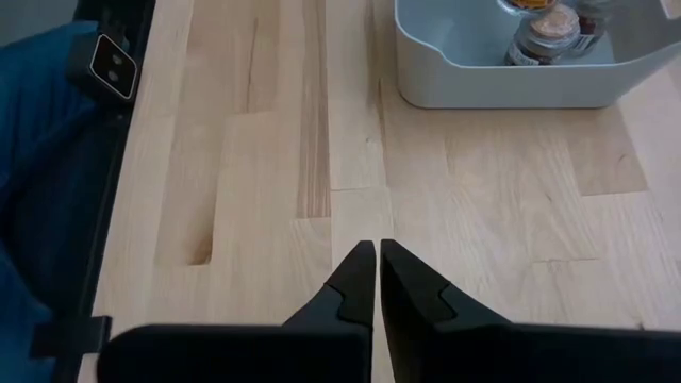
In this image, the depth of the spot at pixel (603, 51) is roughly 0.29 metres.
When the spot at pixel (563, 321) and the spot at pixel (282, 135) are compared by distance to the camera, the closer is the spot at pixel (563, 321).
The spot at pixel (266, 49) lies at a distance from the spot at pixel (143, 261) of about 0.22 metres.
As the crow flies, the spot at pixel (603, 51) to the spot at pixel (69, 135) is 0.48 metres.
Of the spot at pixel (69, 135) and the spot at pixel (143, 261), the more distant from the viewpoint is the spot at pixel (69, 135).
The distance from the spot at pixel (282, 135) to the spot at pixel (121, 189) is 0.14 metres.
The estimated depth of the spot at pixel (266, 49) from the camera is 0.33 metres.
